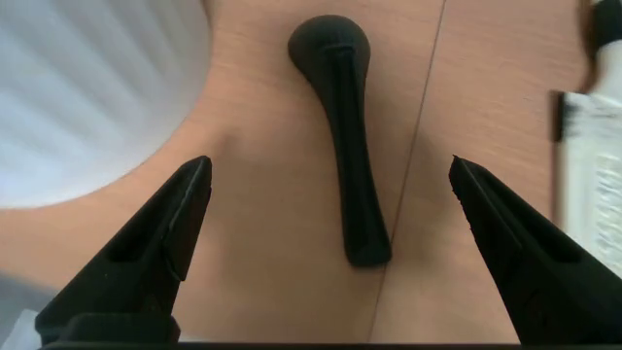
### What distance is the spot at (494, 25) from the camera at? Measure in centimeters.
19.3 cm

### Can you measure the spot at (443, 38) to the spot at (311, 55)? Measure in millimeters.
82 mm

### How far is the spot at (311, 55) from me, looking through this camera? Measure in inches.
6.9 in

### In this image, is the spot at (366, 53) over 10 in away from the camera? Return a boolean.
false

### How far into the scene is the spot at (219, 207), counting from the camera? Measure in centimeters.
15.9 cm

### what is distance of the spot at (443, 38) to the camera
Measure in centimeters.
19.0 cm

